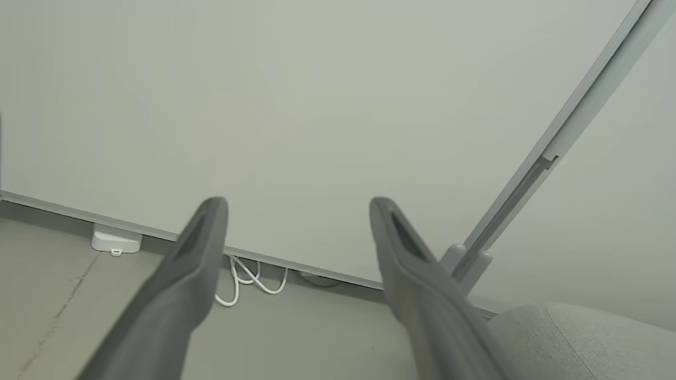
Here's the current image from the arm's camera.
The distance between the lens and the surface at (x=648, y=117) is 0.80 m.
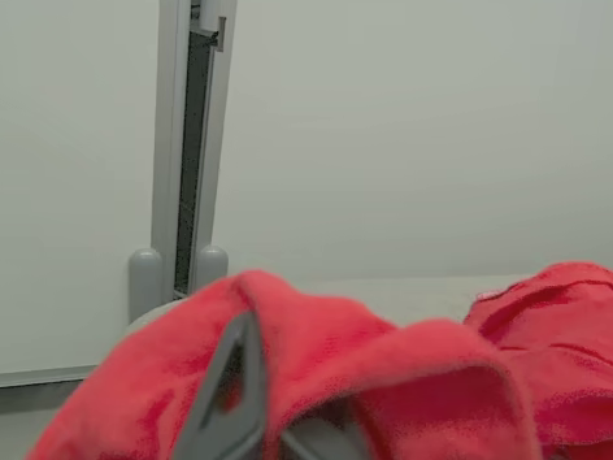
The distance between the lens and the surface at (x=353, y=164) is 0.79 m.
